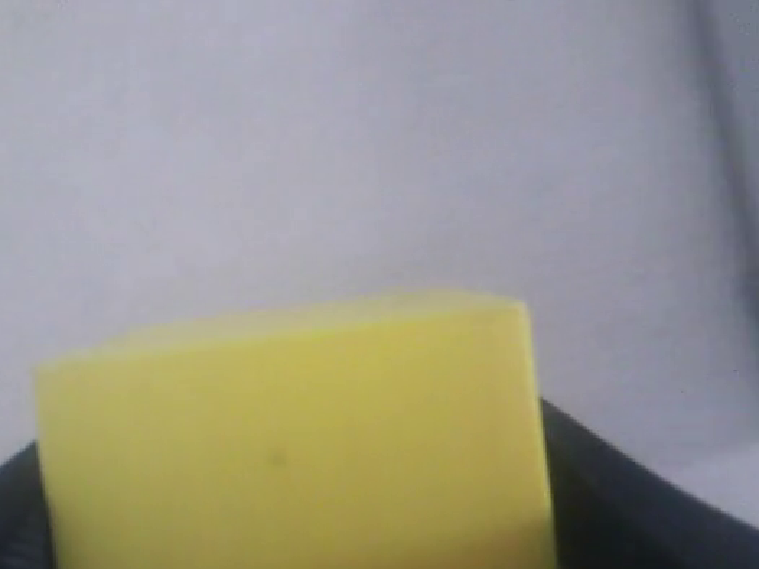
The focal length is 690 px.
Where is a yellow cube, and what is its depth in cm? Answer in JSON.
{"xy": [300, 497], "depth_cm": 8.7}
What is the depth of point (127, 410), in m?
0.088
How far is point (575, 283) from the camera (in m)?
0.187
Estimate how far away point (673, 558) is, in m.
0.074
